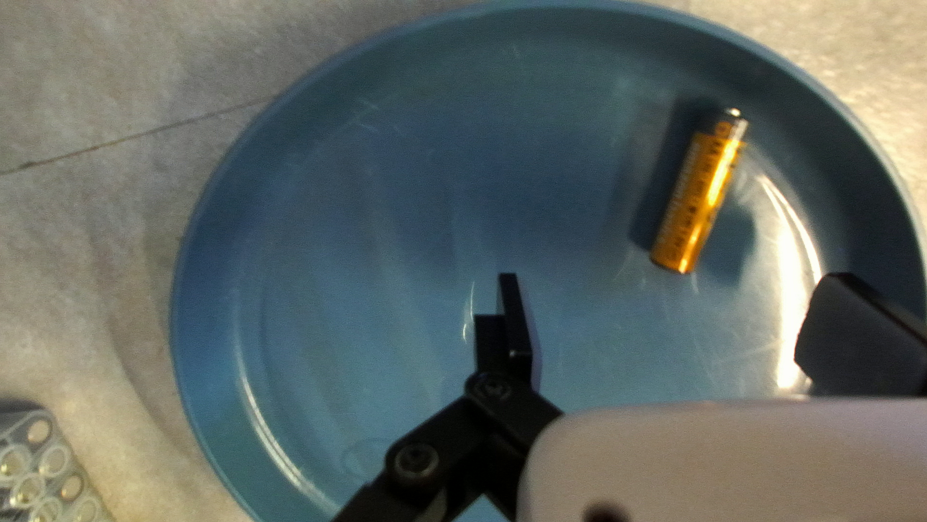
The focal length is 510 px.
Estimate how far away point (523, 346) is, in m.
0.112
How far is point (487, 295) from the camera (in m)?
0.182
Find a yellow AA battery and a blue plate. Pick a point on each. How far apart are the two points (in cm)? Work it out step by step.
Yellow AA battery: pixel (703, 180), depth ≈ 14.8 cm
Blue plate: pixel (465, 158), depth ≈ 16.5 cm
Gap across the image ≈ 7.0 cm
Depth gap = 16.5 - 14.8 = 1.7 cm
Total distance = sqrt(gap across the image^2 + depth gap^2) = sqrt(7.0^2 + 1.7^2) = 7.2 cm
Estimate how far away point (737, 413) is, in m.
0.079
